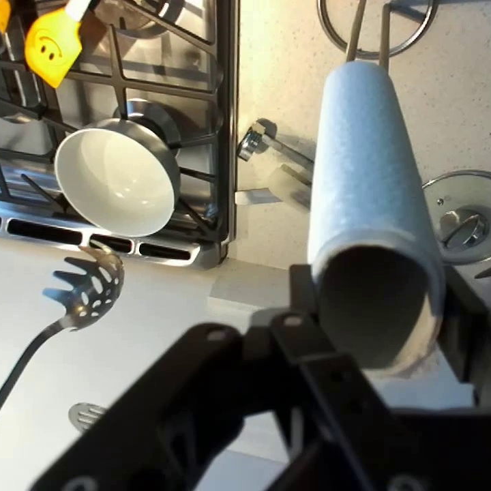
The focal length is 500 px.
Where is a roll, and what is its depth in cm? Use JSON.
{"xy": [361, 137], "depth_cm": 20.1}
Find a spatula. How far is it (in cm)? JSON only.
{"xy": [52, 36], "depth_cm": 63.2}
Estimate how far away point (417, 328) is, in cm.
15.8
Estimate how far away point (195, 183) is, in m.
0.791
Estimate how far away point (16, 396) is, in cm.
69.7
